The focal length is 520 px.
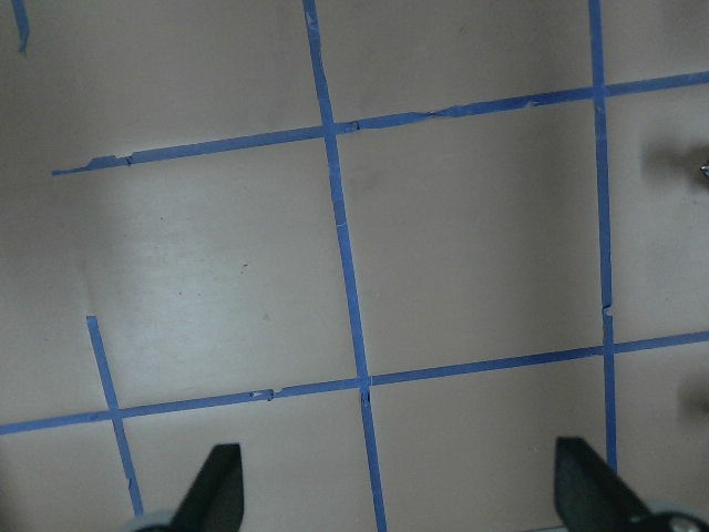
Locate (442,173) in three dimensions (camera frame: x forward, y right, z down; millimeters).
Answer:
(464, 77, -83)

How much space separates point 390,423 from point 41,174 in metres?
0.401

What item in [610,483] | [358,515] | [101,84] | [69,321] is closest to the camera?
[610,483]

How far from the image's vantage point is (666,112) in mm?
455

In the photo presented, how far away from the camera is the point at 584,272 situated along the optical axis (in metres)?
0.484

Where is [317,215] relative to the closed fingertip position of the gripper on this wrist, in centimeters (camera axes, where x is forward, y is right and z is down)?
(31.1, -4.8, -10.4)

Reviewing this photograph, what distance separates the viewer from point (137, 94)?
448 mm

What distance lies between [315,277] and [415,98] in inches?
7.28

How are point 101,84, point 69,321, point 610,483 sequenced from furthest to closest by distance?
point 69,321
point 101,84
point 610,483

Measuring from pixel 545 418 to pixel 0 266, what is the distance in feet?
1.785

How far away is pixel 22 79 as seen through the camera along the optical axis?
445 millimetres

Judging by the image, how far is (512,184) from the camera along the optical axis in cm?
46.7

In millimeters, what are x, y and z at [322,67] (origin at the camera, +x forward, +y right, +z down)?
(445, -29, -172)

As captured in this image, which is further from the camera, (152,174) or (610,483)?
(152,174)

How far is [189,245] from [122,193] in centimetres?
7.5

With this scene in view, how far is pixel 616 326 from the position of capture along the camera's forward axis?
49.6cm

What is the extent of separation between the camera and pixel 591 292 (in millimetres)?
488

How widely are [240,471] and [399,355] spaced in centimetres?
36.3

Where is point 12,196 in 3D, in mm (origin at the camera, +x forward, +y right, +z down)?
(465, -312, -63)

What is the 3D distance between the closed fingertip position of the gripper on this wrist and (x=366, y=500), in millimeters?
416

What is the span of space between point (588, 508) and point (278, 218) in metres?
0.385

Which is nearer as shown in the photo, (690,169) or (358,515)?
(690,169)

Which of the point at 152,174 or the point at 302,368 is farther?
the point at 302,368

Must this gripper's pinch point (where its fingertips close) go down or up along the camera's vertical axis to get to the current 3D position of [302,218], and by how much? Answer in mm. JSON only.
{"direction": "up", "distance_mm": 101}

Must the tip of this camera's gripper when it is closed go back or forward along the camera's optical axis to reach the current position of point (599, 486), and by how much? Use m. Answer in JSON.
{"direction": "back", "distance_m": 0.042}

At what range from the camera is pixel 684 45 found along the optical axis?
44.3 cm

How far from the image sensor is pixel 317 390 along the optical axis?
0.507 m
